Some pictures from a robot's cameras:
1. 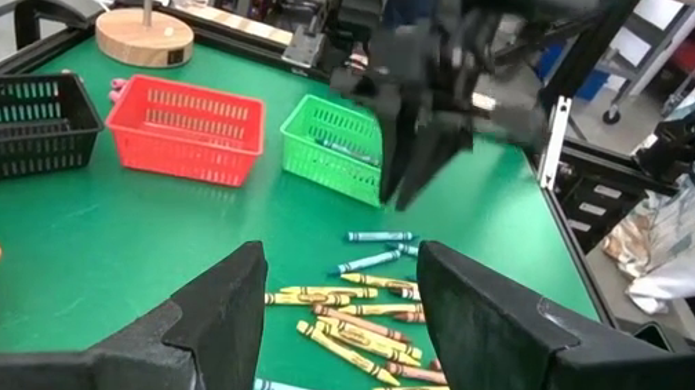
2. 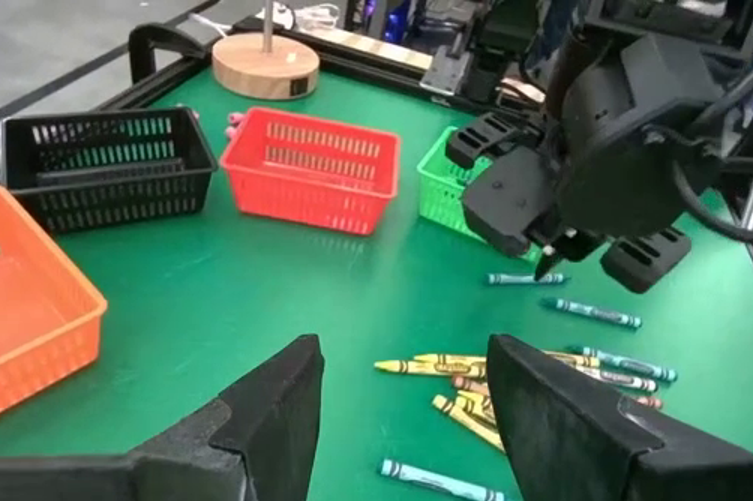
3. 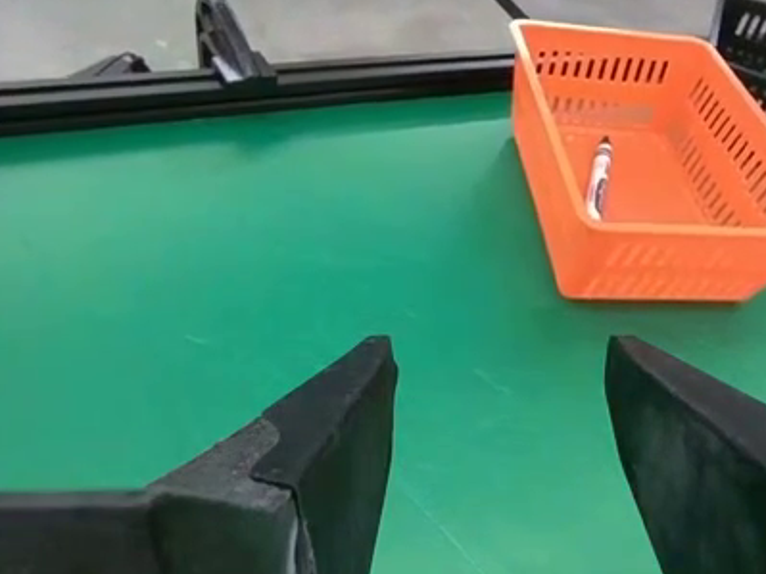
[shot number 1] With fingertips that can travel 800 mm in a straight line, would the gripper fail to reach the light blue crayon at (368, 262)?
No
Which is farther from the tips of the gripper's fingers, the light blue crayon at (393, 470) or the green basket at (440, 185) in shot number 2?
The green basket
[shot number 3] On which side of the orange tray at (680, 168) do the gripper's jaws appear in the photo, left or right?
Left
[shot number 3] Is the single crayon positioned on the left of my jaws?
No
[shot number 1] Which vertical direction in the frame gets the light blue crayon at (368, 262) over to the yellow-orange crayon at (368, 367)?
Down
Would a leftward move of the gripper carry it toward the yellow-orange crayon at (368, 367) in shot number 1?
No
